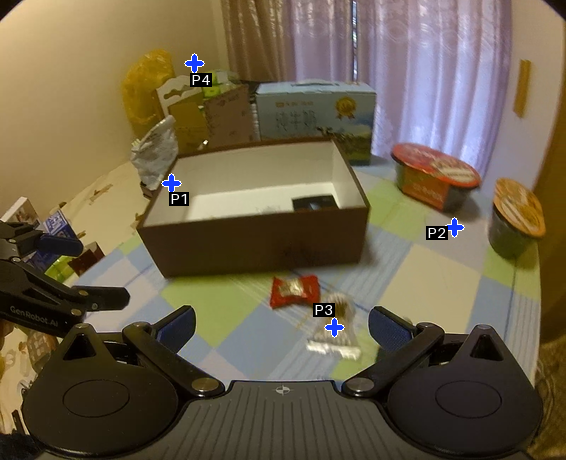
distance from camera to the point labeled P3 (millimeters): 325
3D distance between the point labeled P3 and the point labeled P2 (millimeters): 349
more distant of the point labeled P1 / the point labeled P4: point labeled P4
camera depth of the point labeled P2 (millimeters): 464
